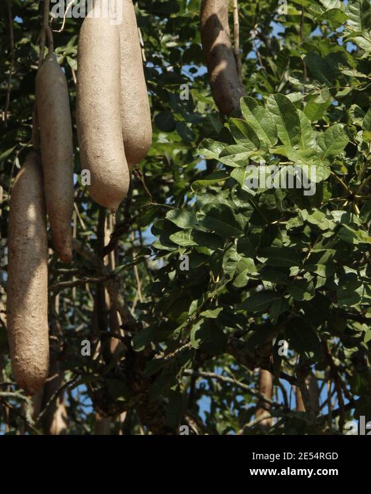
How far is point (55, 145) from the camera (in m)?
4.259
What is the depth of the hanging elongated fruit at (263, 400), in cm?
689.6
